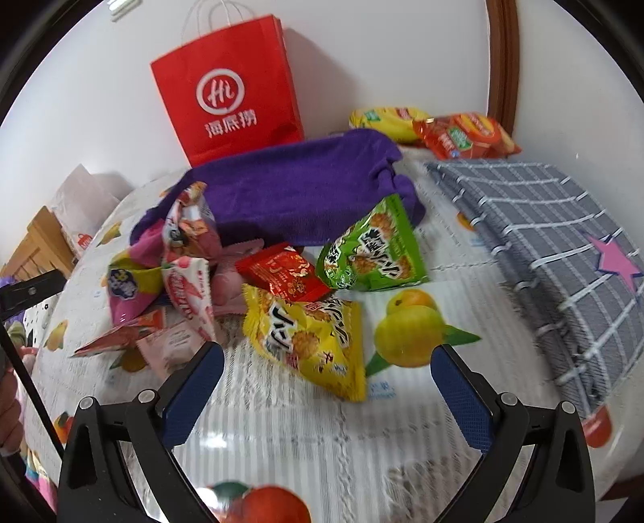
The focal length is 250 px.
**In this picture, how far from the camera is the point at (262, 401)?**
14.2 cm

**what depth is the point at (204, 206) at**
19.5 cm

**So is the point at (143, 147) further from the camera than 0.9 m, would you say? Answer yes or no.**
no

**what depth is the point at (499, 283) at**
17.6 cm

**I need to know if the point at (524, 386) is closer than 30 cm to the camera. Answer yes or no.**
yes

